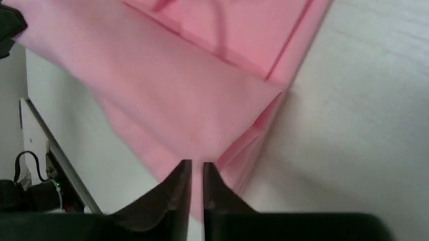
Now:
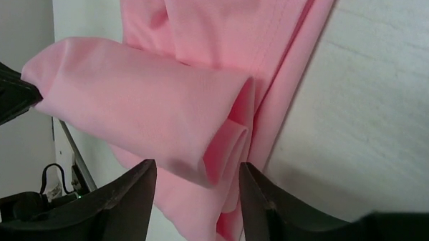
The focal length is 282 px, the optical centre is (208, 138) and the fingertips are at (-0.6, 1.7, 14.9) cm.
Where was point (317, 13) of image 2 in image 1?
[320, 1]
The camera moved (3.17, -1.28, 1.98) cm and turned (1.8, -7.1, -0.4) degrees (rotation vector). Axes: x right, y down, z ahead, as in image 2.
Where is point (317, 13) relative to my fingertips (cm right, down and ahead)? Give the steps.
Match in image 1: (320, 1)
Lens distortion: small
Without the rotation = (320, 1) rotated by (-1.8, 7.1, 0.4) degrees = (362, 5)
Disparity in x = 362 - 317 = 45 px
Pixels from centre = 362 - 208 = 154 px
Depth = (focal length * move right - pixels from centre * move ahead) / disparity = (282 * 3.17 - 154 * 1.98) / 45 = (893.94 - 304.92) / 45 = 589.02 / 45 = 13.1 cm
Right of the camera = (x - centre x) * depth / focal length = (317 - 208) * 13.1 / 282 = 5.1 cm
Down from the camera = (y - centre y) * depth / focal length = (13 - 138) * 13.1 / 282 = -5.8 cm
Offset = (right, down, depth) - fingertips = (5.1, -5.8, 13.1) - (-0.6, 1.7, 14.9) = (5.7, -7.5, -1.8) cm
If I closed now, would that point be between the fingertips? no
